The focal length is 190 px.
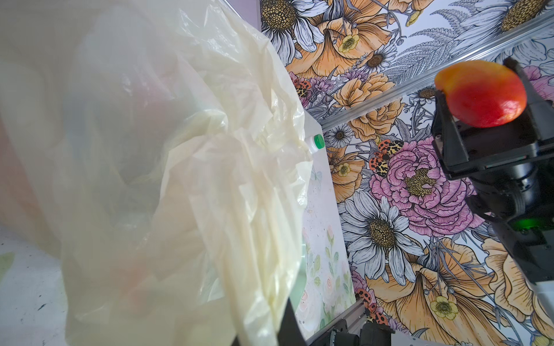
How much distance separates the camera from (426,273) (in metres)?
0.69

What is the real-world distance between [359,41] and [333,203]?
0.55m

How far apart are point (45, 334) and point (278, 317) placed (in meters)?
0.25

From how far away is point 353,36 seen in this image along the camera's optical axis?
2.025ft

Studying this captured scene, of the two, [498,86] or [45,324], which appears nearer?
[45,324]

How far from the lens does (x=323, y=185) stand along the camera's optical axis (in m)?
0.78

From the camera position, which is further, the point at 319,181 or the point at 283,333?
the point at 319,181

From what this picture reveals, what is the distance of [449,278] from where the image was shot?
0.66m

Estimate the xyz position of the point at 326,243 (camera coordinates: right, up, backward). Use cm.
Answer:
(16.6, -21.9, -67.0)

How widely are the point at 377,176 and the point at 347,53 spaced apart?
18.45 inches

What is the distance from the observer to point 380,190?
0.83 meters

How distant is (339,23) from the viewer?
1.884 ft

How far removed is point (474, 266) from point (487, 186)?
0.56 metres

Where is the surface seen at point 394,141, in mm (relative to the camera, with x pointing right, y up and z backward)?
(490, 127, -832)

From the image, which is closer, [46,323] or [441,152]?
[46,323]

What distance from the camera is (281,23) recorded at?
0.56 meters

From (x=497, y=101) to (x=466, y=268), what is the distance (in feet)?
2.18

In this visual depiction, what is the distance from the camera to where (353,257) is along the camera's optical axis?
0.84m

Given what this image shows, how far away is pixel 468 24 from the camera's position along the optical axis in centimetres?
62.7

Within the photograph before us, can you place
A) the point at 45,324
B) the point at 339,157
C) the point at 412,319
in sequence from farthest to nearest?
the point at 339,157 → the point at 412,319 → the point at 45,324

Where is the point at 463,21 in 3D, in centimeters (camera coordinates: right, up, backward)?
(58.4, 44.3, -62.0)

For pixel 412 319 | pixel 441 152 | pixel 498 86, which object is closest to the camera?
pixel 498 86

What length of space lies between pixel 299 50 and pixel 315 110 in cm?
32.8
